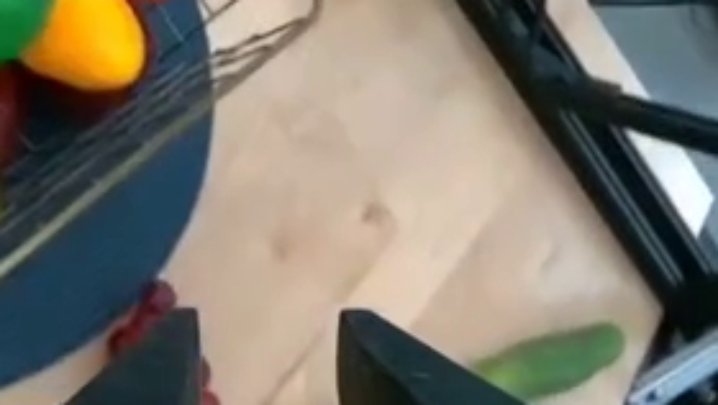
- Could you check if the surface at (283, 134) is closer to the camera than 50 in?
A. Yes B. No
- A.
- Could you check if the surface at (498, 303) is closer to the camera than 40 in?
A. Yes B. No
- A.
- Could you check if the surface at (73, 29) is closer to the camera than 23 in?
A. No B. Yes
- B.
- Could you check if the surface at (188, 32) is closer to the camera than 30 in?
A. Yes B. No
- A.
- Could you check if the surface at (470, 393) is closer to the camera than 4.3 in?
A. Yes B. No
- A.
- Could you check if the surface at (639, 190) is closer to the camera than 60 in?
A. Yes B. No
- A.
